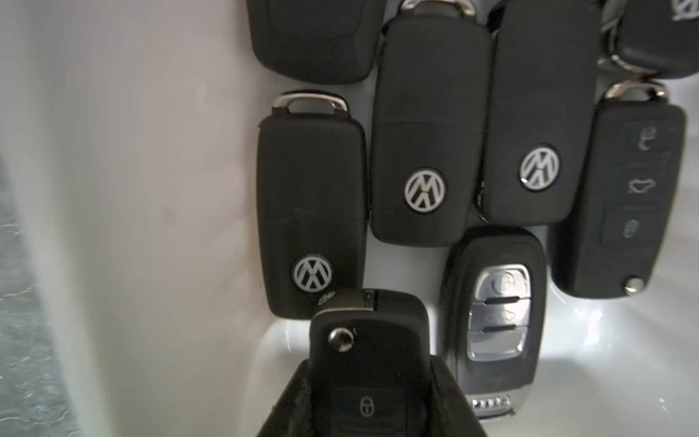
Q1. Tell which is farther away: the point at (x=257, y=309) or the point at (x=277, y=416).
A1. The point at (x=257, y=309) is deeper.

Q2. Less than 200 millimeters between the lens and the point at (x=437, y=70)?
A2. Yes

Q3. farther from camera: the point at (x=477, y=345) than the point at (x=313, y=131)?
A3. Yes

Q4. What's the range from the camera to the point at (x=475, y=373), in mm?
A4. It's about 106 millimeters away.

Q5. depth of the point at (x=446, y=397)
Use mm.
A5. Roughly 71 millimeters.

